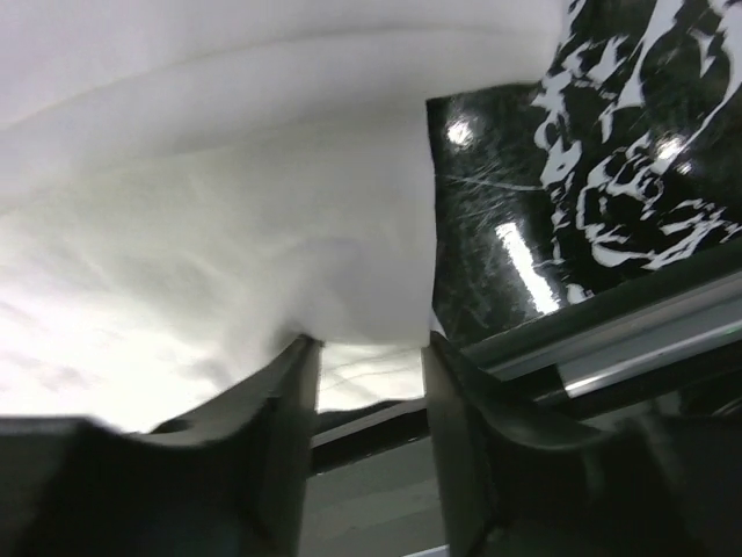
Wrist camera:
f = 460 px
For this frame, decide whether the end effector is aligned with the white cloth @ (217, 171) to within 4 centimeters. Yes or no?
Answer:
no
